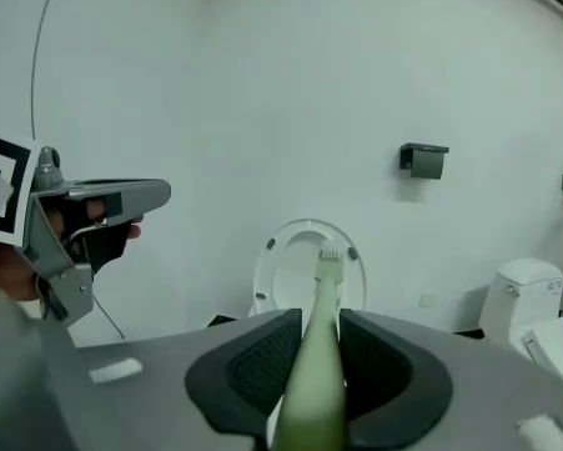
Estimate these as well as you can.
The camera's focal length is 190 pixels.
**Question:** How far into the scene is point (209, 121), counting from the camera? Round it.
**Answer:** Approximately 0.90 m.

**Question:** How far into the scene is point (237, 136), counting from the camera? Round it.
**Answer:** Approximately 0.87 m.

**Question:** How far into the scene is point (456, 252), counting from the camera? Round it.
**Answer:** Approximately 0.66 m.

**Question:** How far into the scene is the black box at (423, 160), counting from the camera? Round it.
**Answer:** Approximately 0.55 m.

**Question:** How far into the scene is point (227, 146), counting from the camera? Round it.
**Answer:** Approximately 0.89 m.

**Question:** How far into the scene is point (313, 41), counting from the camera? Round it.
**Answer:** Approximately 0.65 m.

